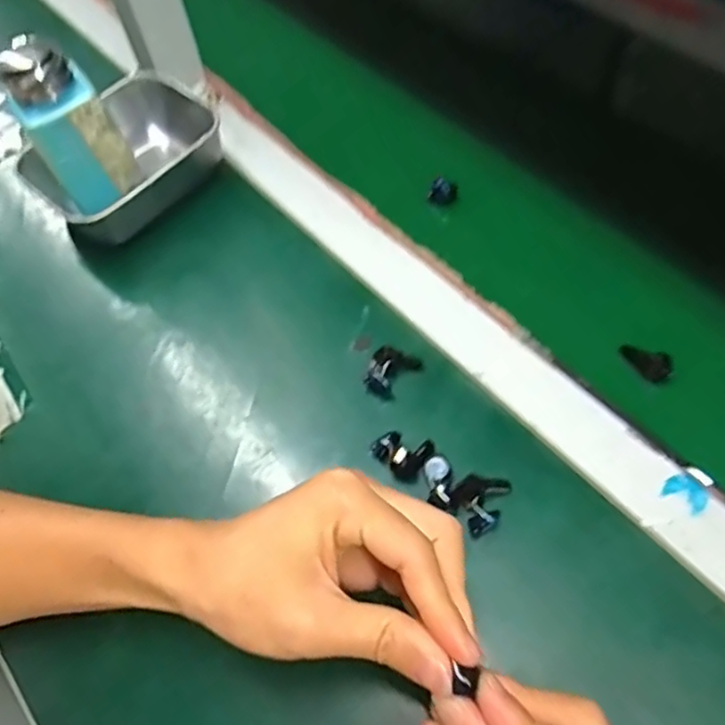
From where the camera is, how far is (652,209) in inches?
25.93

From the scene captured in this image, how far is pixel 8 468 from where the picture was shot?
0.395 meters

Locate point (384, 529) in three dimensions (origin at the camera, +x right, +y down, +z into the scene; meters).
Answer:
(0.009, 0.066, 0.254)

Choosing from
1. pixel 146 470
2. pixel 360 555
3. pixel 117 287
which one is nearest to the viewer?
pixel 360 555

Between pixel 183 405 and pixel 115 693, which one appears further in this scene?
pixel 183 405

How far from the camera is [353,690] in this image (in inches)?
13.44

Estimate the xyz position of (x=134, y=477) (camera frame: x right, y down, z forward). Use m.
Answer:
(-0.137, 0.069, 0.387)

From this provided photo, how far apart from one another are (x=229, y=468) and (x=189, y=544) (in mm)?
106

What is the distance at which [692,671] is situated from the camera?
30.7cm

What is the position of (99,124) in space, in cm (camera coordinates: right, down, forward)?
(-17.0, -15.4, 41.6)

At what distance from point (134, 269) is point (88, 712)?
0.285 meters

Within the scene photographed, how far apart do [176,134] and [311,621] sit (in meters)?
0.420

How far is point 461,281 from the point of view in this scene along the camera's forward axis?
0.438 m

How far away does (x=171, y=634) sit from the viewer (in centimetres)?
34.9

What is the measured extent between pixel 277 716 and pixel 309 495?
15.5cm

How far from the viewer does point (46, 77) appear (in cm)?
38.9

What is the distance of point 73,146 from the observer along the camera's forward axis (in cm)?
42.4

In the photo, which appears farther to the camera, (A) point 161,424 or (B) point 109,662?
(A) point 161,424

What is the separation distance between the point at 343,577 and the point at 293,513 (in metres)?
0.048

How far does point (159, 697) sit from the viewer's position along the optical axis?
1.128 feet

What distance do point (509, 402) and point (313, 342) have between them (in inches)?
5.15

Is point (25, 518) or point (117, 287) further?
point (117, 287)

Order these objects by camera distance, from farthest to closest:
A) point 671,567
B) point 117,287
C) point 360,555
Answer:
point 117,287 > point 671,567 > point 360,555
